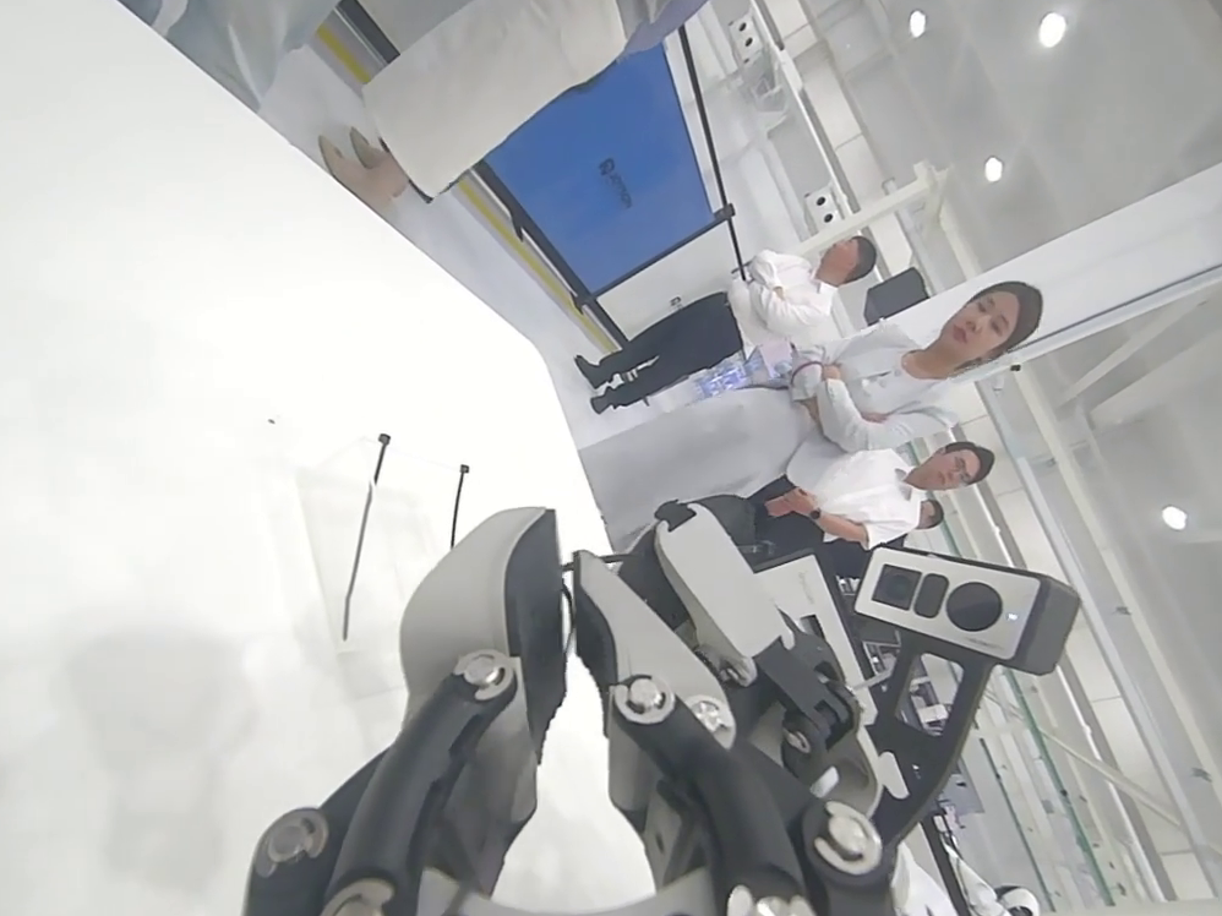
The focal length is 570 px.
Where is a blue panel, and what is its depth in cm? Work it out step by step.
Location: (599, 175)
Edge pixels: (533, 222), (686, 130)
Apparent size = sqrt((686 - 533)**2 + (222 - 130)**2) = 179 px
Real size ~ 74.8 cm
Depth = focal length * real size / apparent size = 570 * 74.8 / 179 = 238.2 cm
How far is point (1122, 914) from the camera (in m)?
3.125
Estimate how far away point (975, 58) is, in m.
2.953
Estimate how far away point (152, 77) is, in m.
0.272
